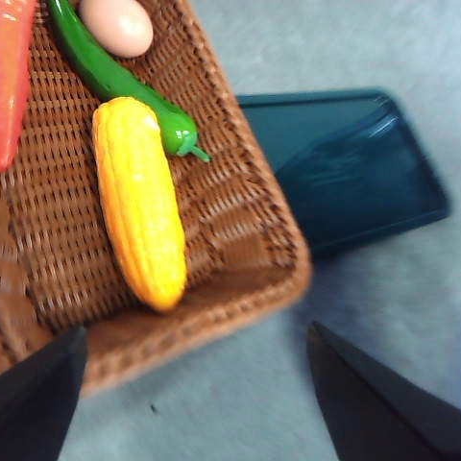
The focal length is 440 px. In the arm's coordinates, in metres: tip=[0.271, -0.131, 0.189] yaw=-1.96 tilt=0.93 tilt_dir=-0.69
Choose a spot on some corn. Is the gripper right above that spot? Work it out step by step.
Corn: at (138, 202)
Spot straight below the gripper: (95, 411)
Gap right in the image ≈ 0.001 m
Gap up in the image ≈ 0.108 m
Image right, in the arm's axes = (cos(yaw), sin(yaw)) = (cos(-1.96), sin(-1.96)) = (-0.379, -0.925)
Image up, in the arm's axes = (-sin(yaw), cos(yaw)) = (0.925, -0.379)
Move = gap right × image right + gap up × image up = 0.001 × (-0.379, -0.925) + 0.108 × (0.925, -0.379) = (0.100, -0.042) m
Goal = tip + move = (0.271, -0.131) + (0.100, -0.042) = (0.371, -0.173) m
Distance to move = √(0.100² + (-0.042)²) = 0.108 m
Lined up (within 0.02 m)? 0.108 ≥ 0.02, so no
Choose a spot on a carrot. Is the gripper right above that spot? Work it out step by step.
Carrot: at (4, 78)
Spot straight below the gripper: (95, 411)
Gap right in the image ≈ -0.086 m
Gap up in the image ≈ 0.182 m
Image right, in the arm's axes = (cos(yaw), sin(yaw)) = (cos(-1.96), sin(-1.96)) = (-0.379, -0.925)
Image up, in the arm's axes = (-sin(yaw), cos(yaw)) = (0.925, -0.379)
Move = gap right × image right + gap up × image up = -0.086 × (-0.379, -0.925) + 0.182 × (0.925, -0.379) = (0.201, 0.011) m
Goal = tip + move = (0.271, -0.131) + (0.201, 0.011) = (0.472, -0.120) m
Distance to move = √(0.201² + 0.011²) = 0.201 m
Lined up (within 0.02 m)? 0.201 ≥ 0.02, so no
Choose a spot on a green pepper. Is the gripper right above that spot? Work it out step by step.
Green pepper: at (125, 81)
Spot straight below the gripper: (95, 411)
Gap right in the image ≈ -0.012 m (measured in the arm's xy plane; from this camera angle, the point appears right of the landing spot)
Gap up in the image ≈ 0.217 m
Image right, in the arm's axes = (cos(yaw), sin(yaw)) = (cos(-1.96), sin(-1.96)) = (-0.379, -0.925)
Image up, in the arm's axes = (-sin(yaw), cos(yaw)) = (0.925, -0.379)
Move = gap right × image right + gap up × image up = -0.012 × (-0.379, -0.925) + 0.217 × (0.925, -0.379) = (0.205, -0.071) m
Goal = tip + move = (0.271, -0.131) + (0.205, -0.071) = (0.476, -0.202) m
Distance to move = √(0.205² + (-0.071)²) = 0.217 m
Lined up (within 0.02 m)? 0.217 ≥ 0.02, so no
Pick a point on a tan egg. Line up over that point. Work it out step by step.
Tan egg: at (116, 23)
Spot straight below the gripper: (95, 411)
Gap right in the image ≈ -0.025 m (measured in the arm's xy plane; from this camera angle, the point appears right of the landing spot)
Gap up in the image ≈ 0.260 m
Image right, in the arm's axes = (cos(yaw), sin(yaw)) = (cos(-1.96), sin(-1.96)) = (-0.379, -0.925)
Image up, in the arm's axes = (-sin(yaw), cos(yaw)) = (0.925, -0.379)
Move = gap right × image right + gap up × image up = -0.025 × (-0.379, -0.925) + 0.260 × (0.925, -0.379) = (0.250, -0.075) m
Goal = tip + move = (0.271, -0.131) + (0.250, -0.075) = (0.521, -0.206) m
Distance to move = √(0.250² + (-0.075)²) = 0.261 m
Lined up already (within 0.02 m)? 0.261 ≥ 0.02, so no
